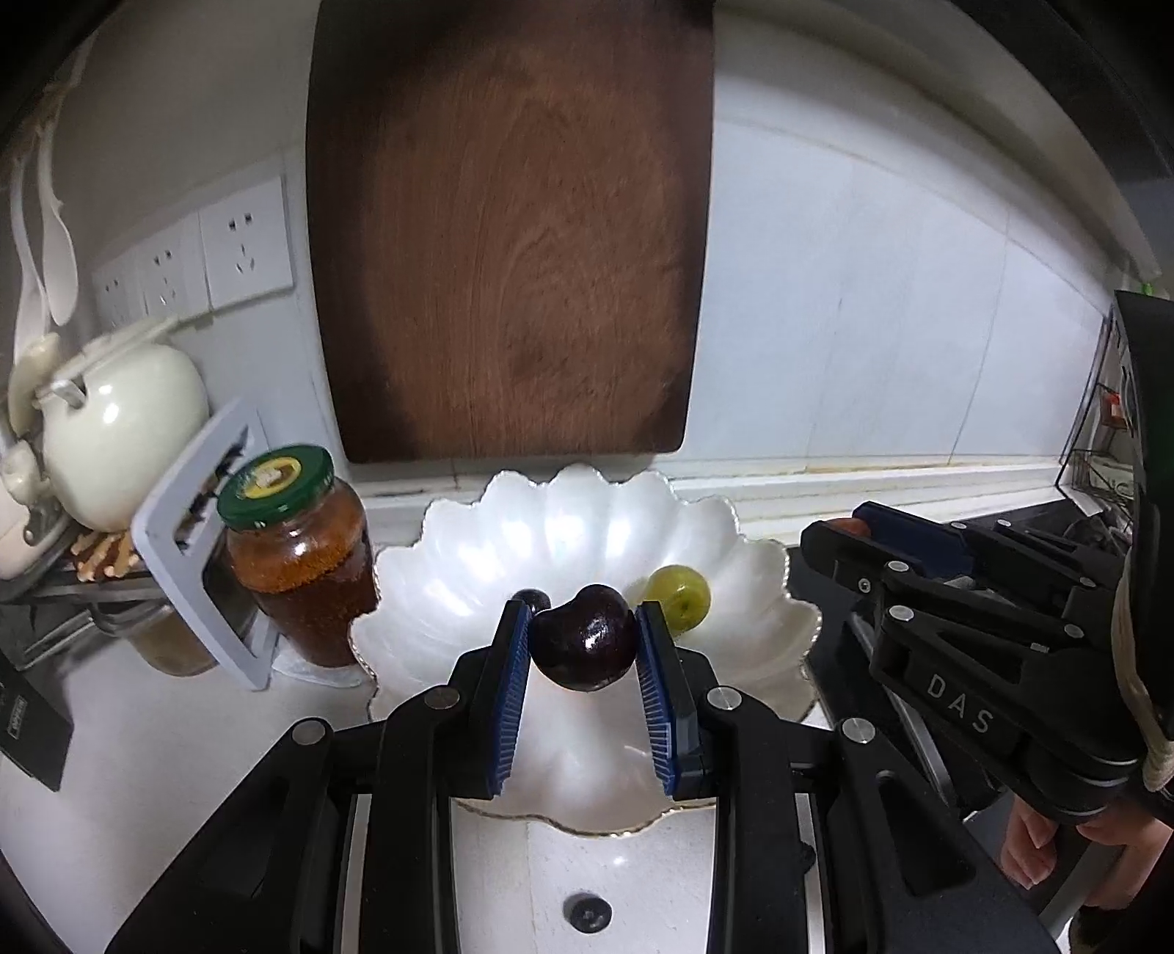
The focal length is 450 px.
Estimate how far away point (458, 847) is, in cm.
19.1
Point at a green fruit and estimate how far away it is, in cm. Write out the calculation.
Position in the image: (679, 588)
Opposite edges: (658, 568), (700, 622)
Size in the image = √((700 - 658)² + (622 - 568)²) = 68 px
True size ≈ 4.7 cm
Depth = focal length · true size / size in the image = 450 · 4.7 / 68 = 31.1 cm
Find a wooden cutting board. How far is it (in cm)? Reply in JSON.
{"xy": [507, 164], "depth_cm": 21.8}
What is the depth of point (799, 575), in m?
0.362
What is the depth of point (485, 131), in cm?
20.3
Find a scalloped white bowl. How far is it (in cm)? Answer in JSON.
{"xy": [572, 531], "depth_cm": 37.3}
